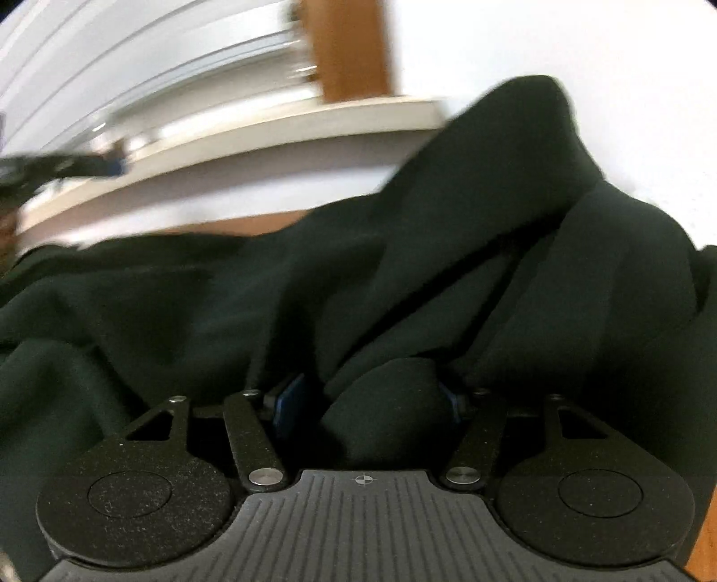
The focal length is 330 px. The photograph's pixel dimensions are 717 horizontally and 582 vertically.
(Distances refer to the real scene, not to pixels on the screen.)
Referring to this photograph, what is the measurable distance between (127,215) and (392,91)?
1.286 ft

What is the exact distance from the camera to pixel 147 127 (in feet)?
1.197

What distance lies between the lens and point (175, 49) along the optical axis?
0.297 m

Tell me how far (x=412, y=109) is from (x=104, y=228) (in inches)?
18.65

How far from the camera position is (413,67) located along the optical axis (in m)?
0.259

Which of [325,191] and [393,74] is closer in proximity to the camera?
[393,74]

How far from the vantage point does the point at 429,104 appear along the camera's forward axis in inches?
9.94

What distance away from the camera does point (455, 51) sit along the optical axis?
23.7 centimetres

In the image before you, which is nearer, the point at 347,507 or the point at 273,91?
the point at 347,507

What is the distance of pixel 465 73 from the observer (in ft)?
0.821

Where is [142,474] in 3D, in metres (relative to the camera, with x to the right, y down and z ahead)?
(-0.044, 0.035, 0.049)

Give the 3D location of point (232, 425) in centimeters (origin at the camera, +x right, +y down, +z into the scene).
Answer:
(-3.3, 3.1, 7.5)

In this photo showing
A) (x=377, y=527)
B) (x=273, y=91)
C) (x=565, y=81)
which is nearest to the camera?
(x=377, y=527)

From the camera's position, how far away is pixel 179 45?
0.293 meters

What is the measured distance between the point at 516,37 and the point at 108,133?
51.4 cm

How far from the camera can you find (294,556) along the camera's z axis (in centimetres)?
3.8

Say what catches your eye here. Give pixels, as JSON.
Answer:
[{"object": "garment", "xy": [224, 304]}]

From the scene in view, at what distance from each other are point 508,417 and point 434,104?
0.881 ft
